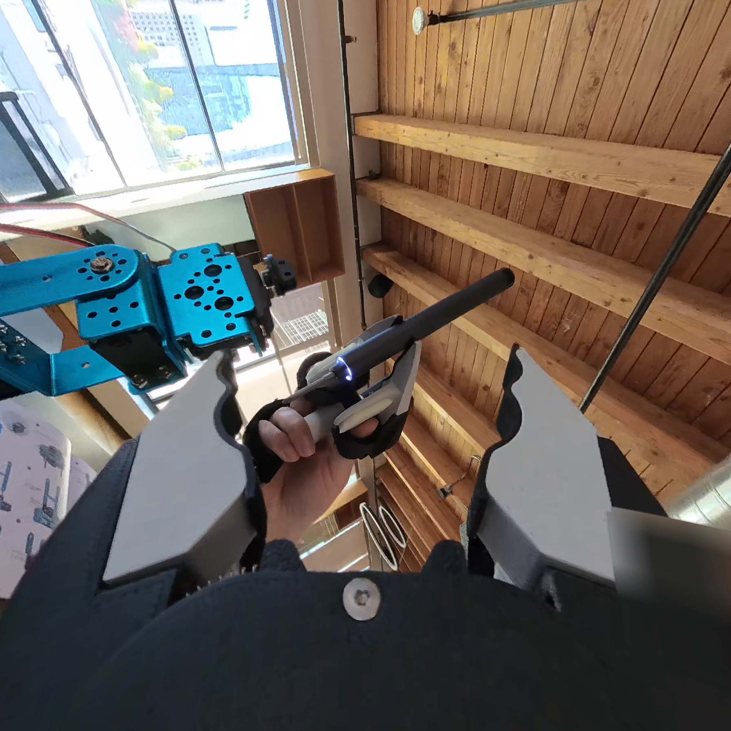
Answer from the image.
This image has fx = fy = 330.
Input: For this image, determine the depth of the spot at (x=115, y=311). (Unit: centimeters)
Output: 12.9 cm
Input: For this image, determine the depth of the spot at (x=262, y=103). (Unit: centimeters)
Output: 292.4 cm
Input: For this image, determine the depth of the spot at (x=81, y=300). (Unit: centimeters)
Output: 12.7 cm
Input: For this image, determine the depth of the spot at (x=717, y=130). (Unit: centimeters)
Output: 134.5 cm
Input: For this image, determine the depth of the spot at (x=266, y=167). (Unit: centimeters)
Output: 321.0 cm
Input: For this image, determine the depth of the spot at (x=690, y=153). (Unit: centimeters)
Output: 141.7 cm
